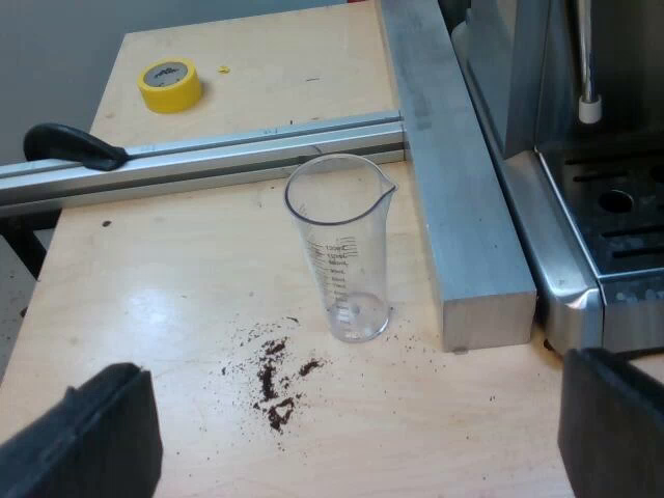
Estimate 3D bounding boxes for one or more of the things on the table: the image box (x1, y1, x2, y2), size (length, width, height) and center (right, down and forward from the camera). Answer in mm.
clear plastic measuring cup: [285, 155, 397, 342], [51, 48, 114], [11, 8, 357] mm

